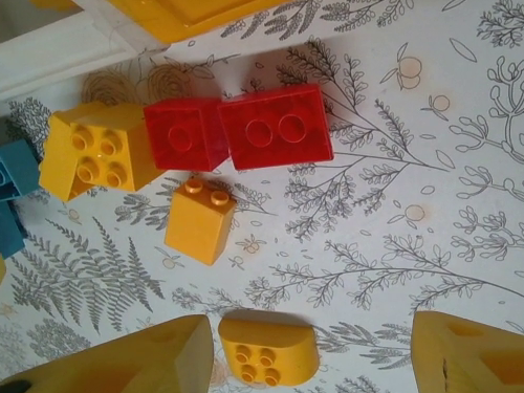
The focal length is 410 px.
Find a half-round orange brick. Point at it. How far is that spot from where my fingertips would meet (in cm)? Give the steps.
Where the fingertips would meet: pixel (312, 331), depth ≈ 9.3 cm
Half-round orange brick: pixel (266, 349), depth ≈ 24.2 cm
Forward = object depth − fingertip depth = 24.2 − 9.3 = 14.9 cm
Right of the fingertips ≈ -2.5 cm
Down from the fingertips ≈ 6.8 cm
Distance = √(forward² + right² + down²) = √(14.9² + (-2.5)² + 6.8²) = 16.6 cm
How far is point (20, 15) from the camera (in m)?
0.216
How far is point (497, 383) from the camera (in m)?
0.061
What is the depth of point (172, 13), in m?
0.151
